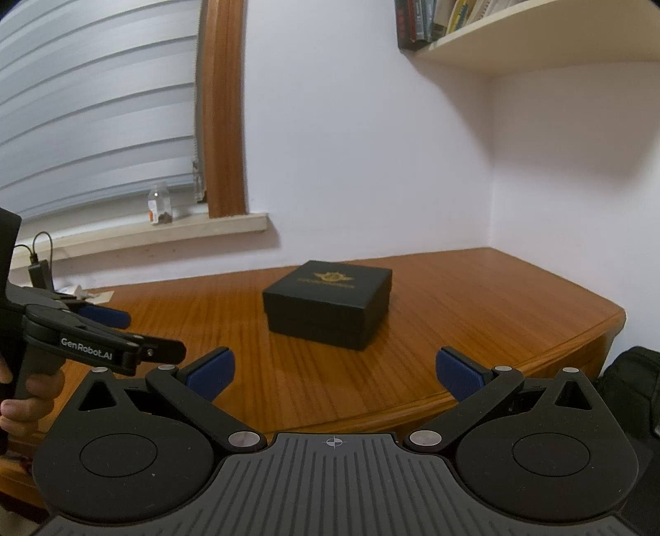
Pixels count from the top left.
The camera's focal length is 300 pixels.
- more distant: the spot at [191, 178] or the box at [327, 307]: the spot at [191, 178]
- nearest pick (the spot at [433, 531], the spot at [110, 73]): the spot at [433, 531]
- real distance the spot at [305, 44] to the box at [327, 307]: 51.5 cm
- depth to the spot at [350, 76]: 53.2 cm
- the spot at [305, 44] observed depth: 48.8 cm
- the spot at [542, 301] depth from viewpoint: 43.4 cm
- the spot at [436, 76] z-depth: 56.9 cm
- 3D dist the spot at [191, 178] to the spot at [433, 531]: 67.3 cm
